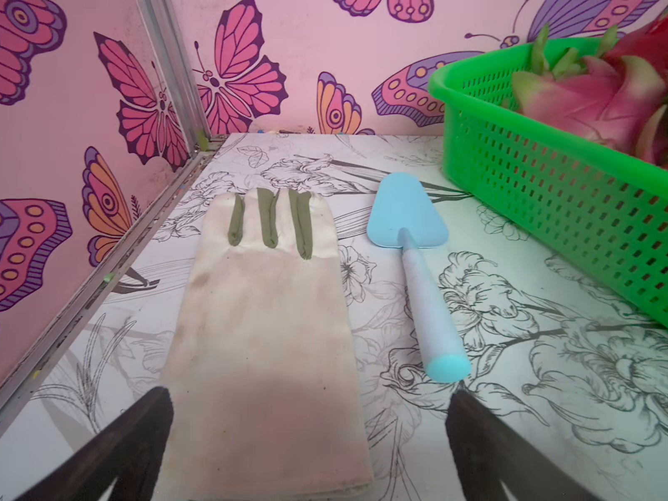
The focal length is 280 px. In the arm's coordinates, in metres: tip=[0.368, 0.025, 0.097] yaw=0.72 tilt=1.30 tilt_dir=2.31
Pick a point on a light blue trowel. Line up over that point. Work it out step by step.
Light blue trowel: pixel (421, 269)
Going straight down, the gripper lands at: (320, 470)
Offset right in the picture ≈ 0.085 m
Offset up in the picture ≈ 0.116 m
Picture right, in the arm's axes = (cos(yaw), sin(yaw)) = (cos(0.72), sin(0.72)) = (0.752, 0.659)
Picture up, in the arm's axes = (-sin(yaw), cos(yaw)) = (-0.659, 0.752)
Move = offset right · picture right + offset up · picture up = 0.085 · (0.752, 0.659) + 0.116 · (-0.659, 0.752) = (-0.013, 0.143) m
New position = tip + move = (0.368, 0.025) + (-0.013, 0.143) = (0.355, 0.168) m
Length of the move = √((-0.013)² + 0.143²) = 0.144 m
Lined up to begin with (within 0.02 m)? 0.144 ≥ 0.02, so no
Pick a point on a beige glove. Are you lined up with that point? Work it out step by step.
Beige glove: pixel (269, 326)
Going straight down, the gripper lands at: (320, 470)
Offset right in the picture ≈ -0.035 m
Offset up in the picture ≈ 0.081 m
Picture right, in the arm's axes = (cos(yaw), sin(yaw)) = (cos(0.72), sin(0.72)) = (0.752, 0.659)
Picture up, in the arm's axes = (-sin(yaw), cos(yaw)) = (-0.659, 0.752)
Move = offset right · picture right + offset up · picture up = -0.035 · (0.752, 0.659) + 0.081 · (-0.659, 0.752) = (-0.080, 0.038) m
New position = tip + move = (0.368, 0.025) + (-0.080, 0.038) = (0.288, 0.063) m
Length of the move = √((-0.080)² + 0.038²) = 0.089 m
Lined up (within 0.02 m)? 0.089 ≥ 0.02, so no
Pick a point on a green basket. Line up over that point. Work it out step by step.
Green basket: pixel (573, 194)
Going straight down, the gripper lands at: (320, 470)
Offset right in the picture ≈ 0.193 m
Offset up in the picture ≈ 0.140 m
Picture right, in the arm's axes = (cos(yaw), sin(yaw)) = (cos(0.72), sin(0.72)) = (0.752, 0.659)
Picture up, in the arm's axes = (-sin(yaw), cos(yaw)) = (-0.659, 0.752)
Move = offset right · picture right + offset up · picture up = 0.193 · (0.752, 0.659) + 0.140 · (-0.659, 0.752) = (0.053, 0.232) m
New position = tip + move = (0.368, 0.025) + (0.053, 0.232) = (0.421, 0.257) m
Length of the move = √(0.053² + 0.232²) = 0.238 m
Lined up to begin with (within 0.02 m)? 0.238 ≥ 0.02, so no
